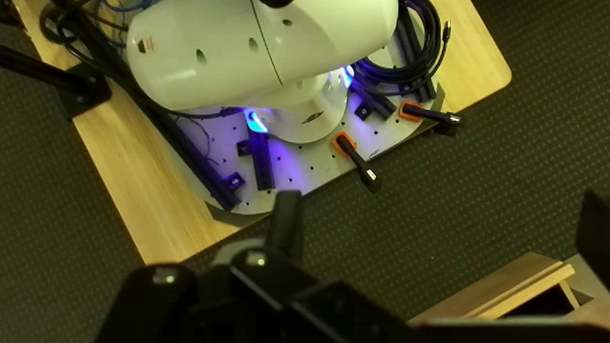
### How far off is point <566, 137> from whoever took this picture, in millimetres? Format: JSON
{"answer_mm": 1559}

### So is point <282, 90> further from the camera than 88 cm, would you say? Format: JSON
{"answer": false}

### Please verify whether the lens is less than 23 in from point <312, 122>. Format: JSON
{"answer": false}

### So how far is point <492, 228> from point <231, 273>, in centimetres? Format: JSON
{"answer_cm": 157.7}

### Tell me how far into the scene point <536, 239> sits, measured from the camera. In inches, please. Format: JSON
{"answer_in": 60.9}

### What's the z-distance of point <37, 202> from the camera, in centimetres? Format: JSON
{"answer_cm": 172.4}

